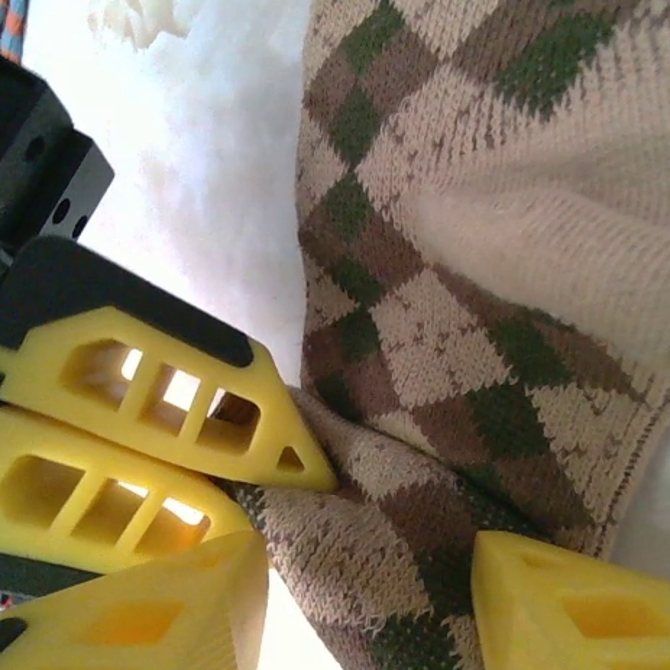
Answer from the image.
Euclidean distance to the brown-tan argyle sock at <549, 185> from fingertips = 0.06 metres
